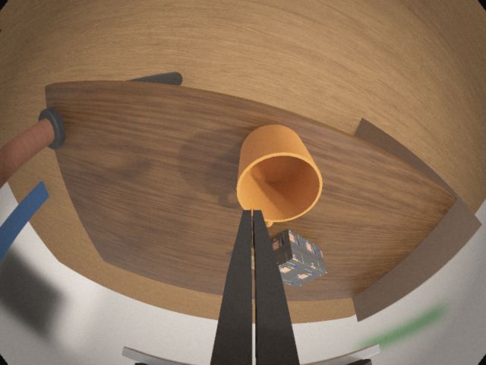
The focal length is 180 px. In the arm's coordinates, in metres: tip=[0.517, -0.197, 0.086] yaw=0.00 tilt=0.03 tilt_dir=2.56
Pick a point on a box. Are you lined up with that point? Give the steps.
Box: at (298, 258)
Going straight down, the gripper lands at: (251, 147)
Gap right in the image ≈ 0.088 m
Gap up in the image ≈ -0.181 m
Image right, in the arm's axes = (cos(yaw), sin(yaw)) = (cos(0.00), sin(0.00)) = (1.000, 0.000)
Image up, in the arm's axes = (-sin(yaw), cos(yaw)) = (0.000, 1.000)
Move = gap right × image right + gap up × image up = 0.088 × (1.000, 0.000) + (-0.181) × (0.000, 1.000) = (0.088, -0.181) m
Goal = tip + move = (0.517, -0.197) + (0.088, -0.181) = (0.605, -0.378) m
Length of the move = √(0.088² + (-0.181)²) = 0.201 m
Lined up (within 0.02 m)? 0.201 ≥ 0.02, so no
